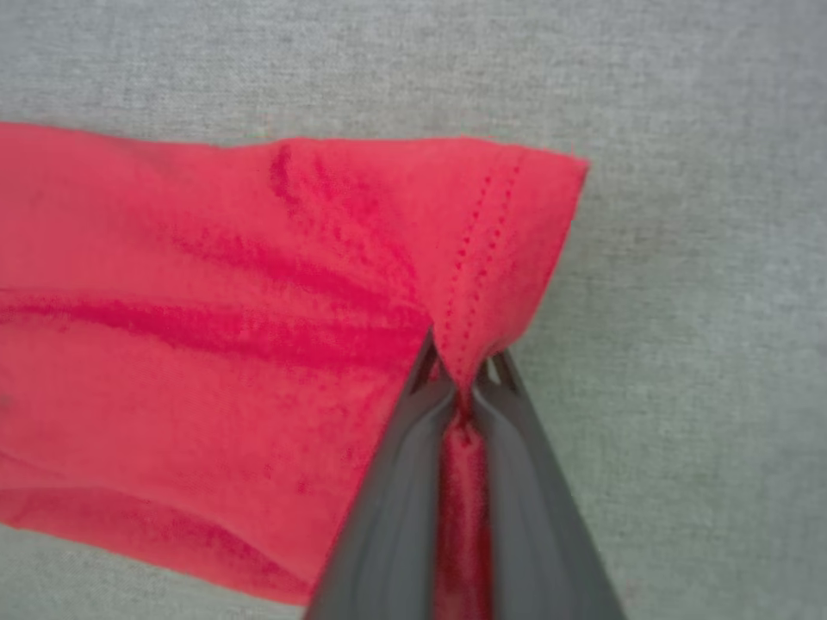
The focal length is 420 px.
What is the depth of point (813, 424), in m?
0.11
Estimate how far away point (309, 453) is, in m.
0.12
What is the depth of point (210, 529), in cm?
12.7
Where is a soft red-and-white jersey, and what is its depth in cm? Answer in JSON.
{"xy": [168, 300], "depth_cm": 12.0}
